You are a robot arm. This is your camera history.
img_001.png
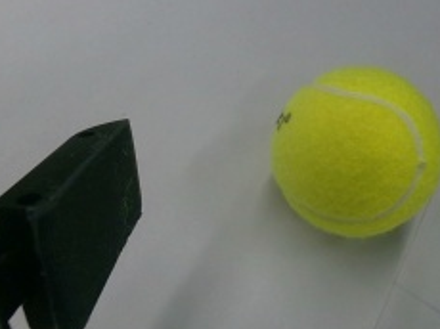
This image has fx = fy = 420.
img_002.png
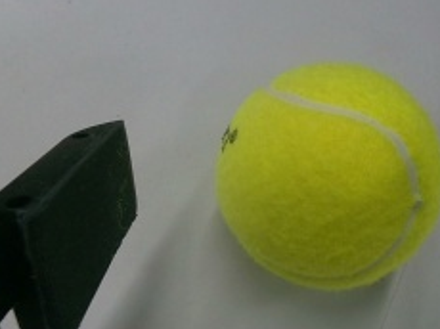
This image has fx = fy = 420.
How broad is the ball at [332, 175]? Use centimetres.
6.0
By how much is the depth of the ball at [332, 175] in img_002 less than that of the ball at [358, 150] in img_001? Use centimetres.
4.2
